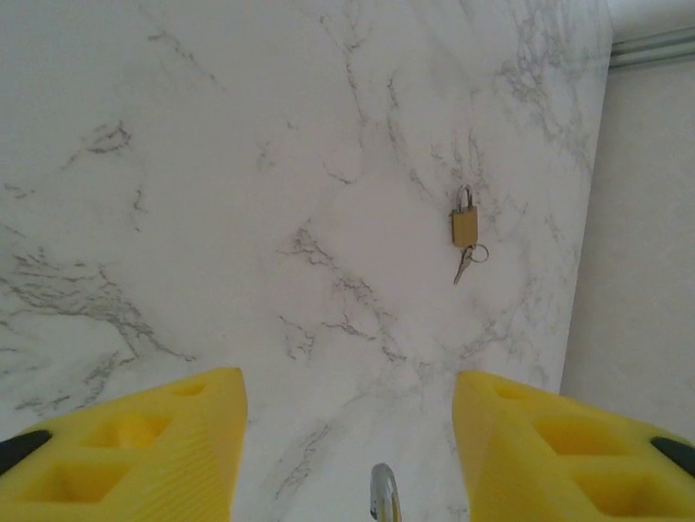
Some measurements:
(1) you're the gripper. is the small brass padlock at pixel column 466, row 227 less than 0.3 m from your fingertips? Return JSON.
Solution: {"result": true}
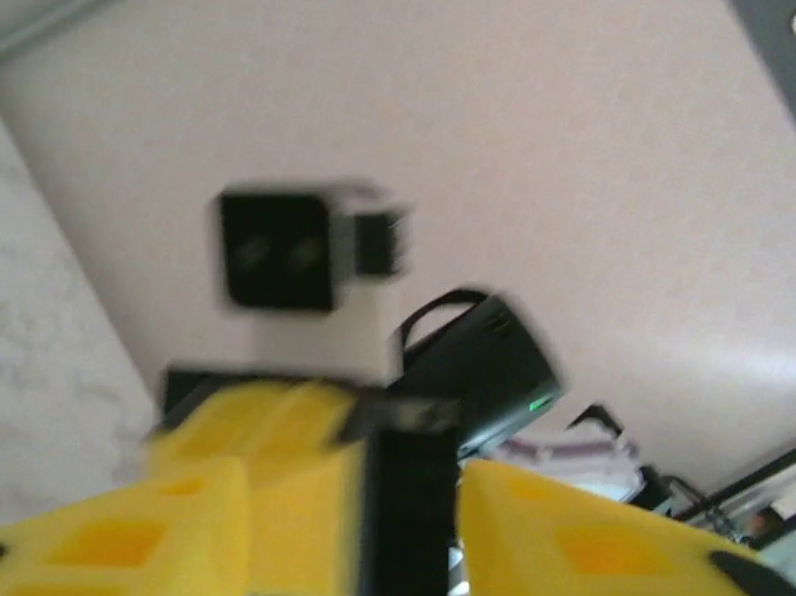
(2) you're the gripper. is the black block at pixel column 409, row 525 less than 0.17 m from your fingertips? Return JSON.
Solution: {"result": true}
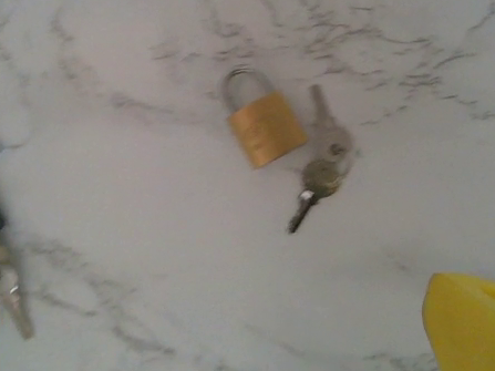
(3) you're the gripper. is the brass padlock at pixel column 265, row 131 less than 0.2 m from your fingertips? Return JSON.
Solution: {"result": true}
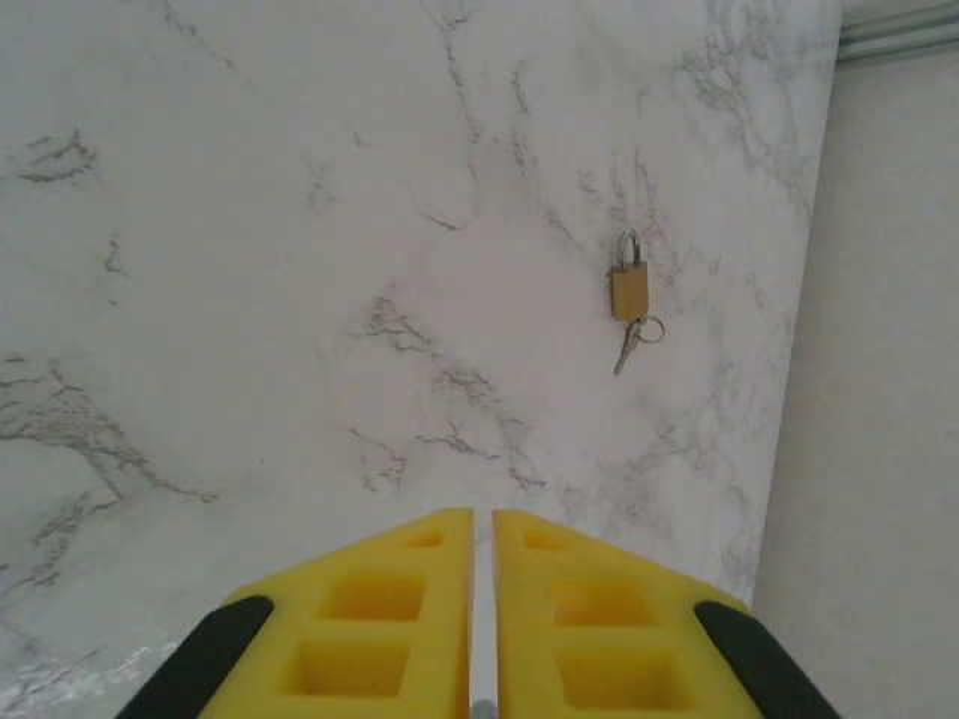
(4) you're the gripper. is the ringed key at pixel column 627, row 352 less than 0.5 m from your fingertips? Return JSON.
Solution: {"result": true}
